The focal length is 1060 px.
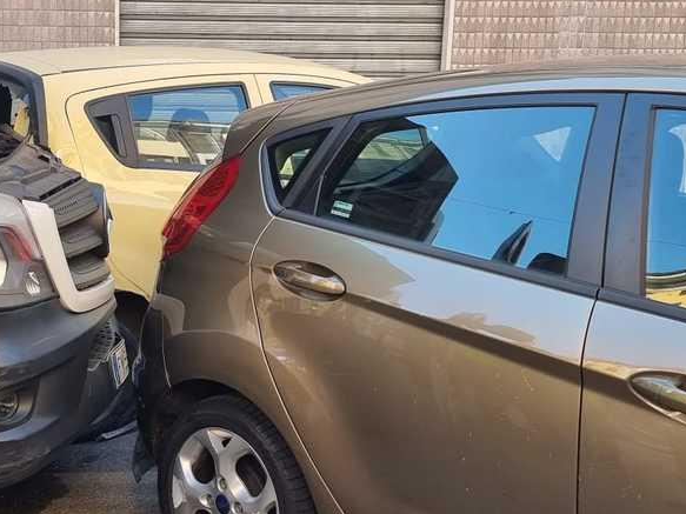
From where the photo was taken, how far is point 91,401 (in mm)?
3235

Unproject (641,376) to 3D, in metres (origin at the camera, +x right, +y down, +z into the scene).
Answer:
(0.62, 0.26, 2.40)

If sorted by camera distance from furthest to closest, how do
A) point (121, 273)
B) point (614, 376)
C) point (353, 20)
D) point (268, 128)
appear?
point (353, 20) > point (121, 273) > point (268, 128) > point (614, 376)

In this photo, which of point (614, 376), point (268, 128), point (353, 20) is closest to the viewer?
point (614, 376)

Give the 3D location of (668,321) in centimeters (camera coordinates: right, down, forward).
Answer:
(68, 14, 243)

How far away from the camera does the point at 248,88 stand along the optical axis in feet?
17.7

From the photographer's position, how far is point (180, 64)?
5.29 m

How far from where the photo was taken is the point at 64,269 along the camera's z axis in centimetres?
312

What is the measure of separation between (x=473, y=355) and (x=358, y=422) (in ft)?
1.34

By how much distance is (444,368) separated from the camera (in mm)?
2686

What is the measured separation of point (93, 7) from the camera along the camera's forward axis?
375 inches

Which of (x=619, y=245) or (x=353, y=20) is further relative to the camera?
(x=353, y=20)

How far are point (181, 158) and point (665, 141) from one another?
2.96 meters

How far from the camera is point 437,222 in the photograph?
2877mm

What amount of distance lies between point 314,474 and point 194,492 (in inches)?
20.5

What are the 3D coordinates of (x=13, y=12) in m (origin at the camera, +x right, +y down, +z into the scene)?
(-2.97, -2.22, 9.32)

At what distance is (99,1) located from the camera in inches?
375

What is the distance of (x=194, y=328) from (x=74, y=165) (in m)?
1.81

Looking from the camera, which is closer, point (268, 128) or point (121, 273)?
point (268, 128)

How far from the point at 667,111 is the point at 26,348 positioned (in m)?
1.73

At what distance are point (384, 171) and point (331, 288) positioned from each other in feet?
1.26

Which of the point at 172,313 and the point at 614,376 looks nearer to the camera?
the point at 614,376

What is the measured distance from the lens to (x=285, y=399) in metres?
3.02
